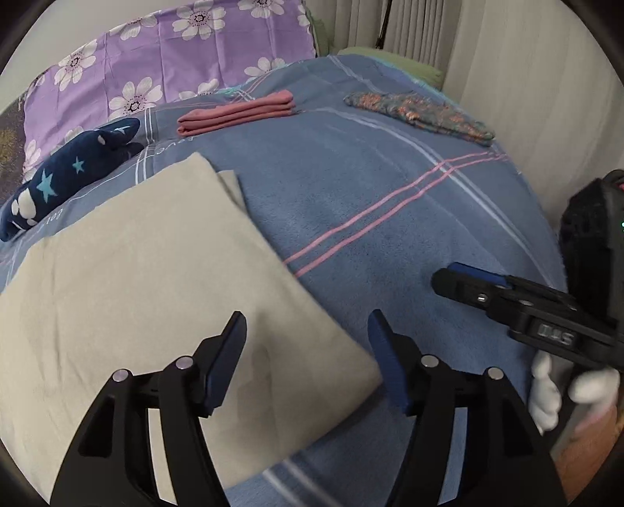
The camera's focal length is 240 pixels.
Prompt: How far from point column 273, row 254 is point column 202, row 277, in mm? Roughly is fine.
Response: 52 millimeters

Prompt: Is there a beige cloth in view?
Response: Yes

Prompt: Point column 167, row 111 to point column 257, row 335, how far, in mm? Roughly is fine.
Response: 649 millimeters

